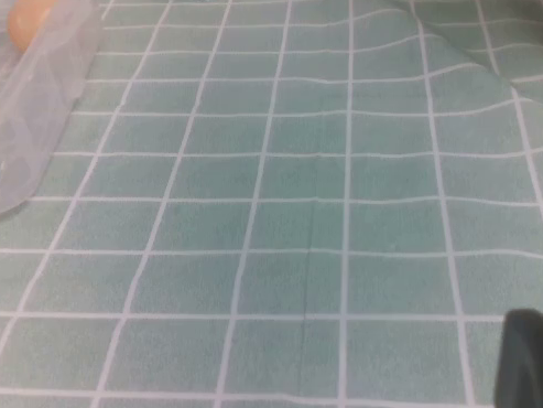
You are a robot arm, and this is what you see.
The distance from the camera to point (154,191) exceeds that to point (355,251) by 0.050 m.
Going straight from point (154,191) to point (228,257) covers 0.068 m.
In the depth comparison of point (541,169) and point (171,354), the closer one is point (171,354).
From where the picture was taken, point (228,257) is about 0.313 m away.
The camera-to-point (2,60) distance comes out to 0.459 m.
